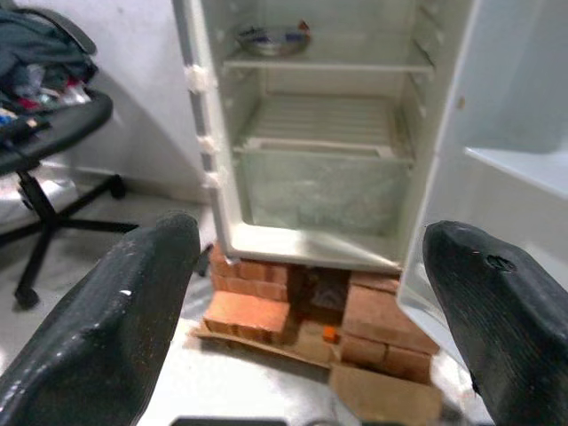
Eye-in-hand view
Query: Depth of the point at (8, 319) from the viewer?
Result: Approximately 98.0 cm.
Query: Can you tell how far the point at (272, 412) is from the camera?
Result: Roughly 78.2 cm from the viewpoint.
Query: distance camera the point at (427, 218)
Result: Close to 53.3 cm.
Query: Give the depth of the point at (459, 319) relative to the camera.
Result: Approximately 8.2 cm.
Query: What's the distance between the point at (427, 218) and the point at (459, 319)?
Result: Straight line: 48.1 cm.
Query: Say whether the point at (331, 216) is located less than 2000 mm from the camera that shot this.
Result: Yes
